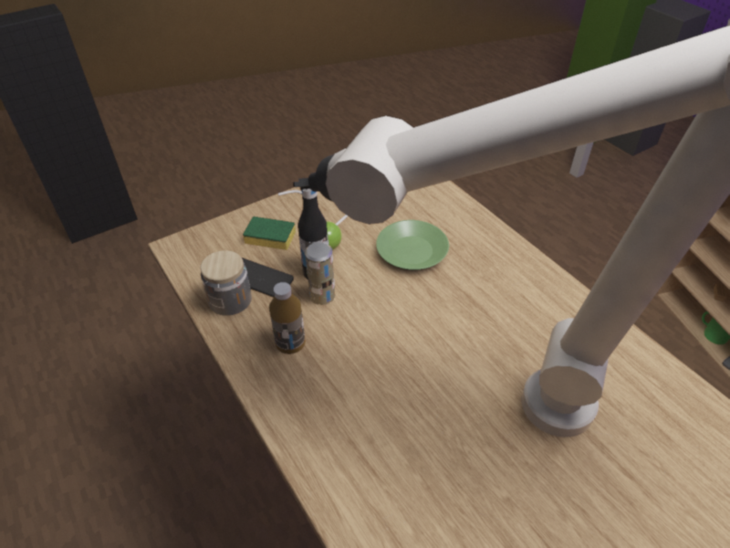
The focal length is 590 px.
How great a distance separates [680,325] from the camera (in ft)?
7.716

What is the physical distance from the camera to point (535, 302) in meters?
1.216

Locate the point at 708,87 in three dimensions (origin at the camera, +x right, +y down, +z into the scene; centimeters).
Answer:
(32.6, -17.7, 55.8)

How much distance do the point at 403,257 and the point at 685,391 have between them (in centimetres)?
60.6

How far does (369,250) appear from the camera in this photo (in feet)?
4.365

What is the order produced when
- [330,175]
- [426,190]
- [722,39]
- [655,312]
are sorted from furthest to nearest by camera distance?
[655,312], [426,190], [330,175], [722,39]

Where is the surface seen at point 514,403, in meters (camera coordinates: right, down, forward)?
(0.266, 0.231, 1.049)

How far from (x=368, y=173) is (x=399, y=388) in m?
0.504

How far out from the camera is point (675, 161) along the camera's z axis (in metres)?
0.651

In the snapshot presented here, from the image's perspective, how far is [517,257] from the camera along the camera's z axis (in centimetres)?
131.2

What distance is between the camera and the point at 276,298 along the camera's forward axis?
1048 millimetres

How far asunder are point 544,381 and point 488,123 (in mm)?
464

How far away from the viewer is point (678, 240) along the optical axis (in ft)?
2.272

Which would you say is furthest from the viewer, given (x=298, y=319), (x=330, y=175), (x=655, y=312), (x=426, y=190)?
(x=655, y=312)

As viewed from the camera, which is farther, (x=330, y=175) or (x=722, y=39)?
(x=330, y=175)

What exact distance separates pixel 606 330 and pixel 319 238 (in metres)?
0.576

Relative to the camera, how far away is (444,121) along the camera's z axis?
68.5 centimetres

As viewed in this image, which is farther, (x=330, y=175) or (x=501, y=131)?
(x=330, y=175)

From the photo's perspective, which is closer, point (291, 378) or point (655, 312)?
point (291, 378)

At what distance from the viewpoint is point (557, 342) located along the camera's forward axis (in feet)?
3.083

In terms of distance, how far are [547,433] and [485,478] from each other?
14.0 centimetres

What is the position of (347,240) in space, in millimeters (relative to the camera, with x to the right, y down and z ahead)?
(-41, -77, 1355)

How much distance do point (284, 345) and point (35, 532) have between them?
128.0 cm
